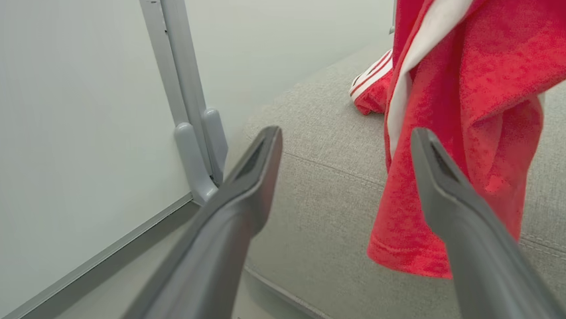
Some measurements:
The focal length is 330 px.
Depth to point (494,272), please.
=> About 5.8 cm.
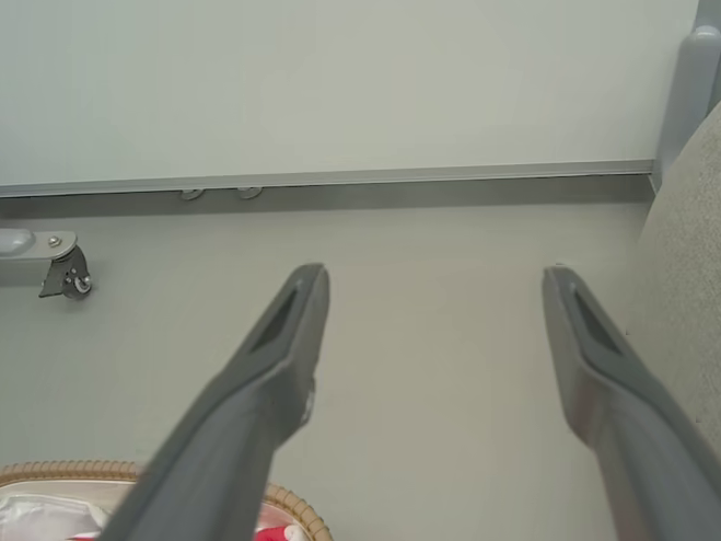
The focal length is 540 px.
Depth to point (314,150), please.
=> About 65.3 cm.
